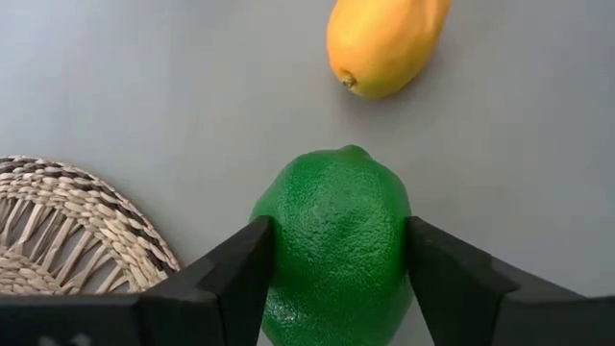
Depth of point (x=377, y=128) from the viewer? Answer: Estimated at 0.173 m.
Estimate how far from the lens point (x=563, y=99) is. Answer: Close to 0.158 m.
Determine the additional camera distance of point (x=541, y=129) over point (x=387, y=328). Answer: Around 0.056 m deeper.
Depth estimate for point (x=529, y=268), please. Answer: Its depth is about 0.135 m.
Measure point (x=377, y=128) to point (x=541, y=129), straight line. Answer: I get 0.081 m.
